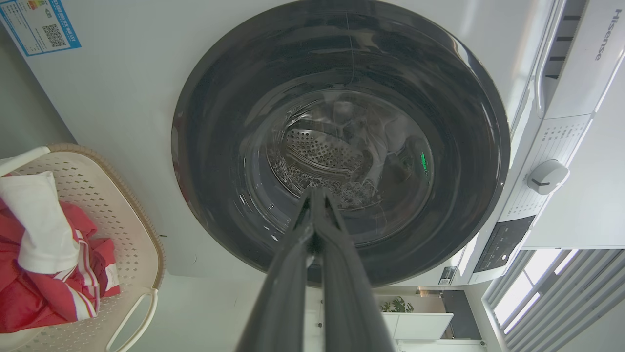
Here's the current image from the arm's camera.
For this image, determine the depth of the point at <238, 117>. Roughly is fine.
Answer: 334 mm
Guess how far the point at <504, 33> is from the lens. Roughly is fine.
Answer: 271 mm
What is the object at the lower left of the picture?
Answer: It is a light-coloured laundry basket with clothes in it.
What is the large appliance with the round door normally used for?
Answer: Washing clothes
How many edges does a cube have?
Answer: 12 edges
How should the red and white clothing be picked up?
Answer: Pinch a fold of the fabric firmly and lift it slowly so it doesn't snag on anything.
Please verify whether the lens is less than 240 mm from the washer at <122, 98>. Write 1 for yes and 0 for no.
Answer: 0
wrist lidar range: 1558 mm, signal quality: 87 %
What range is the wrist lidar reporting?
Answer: 1558 mm
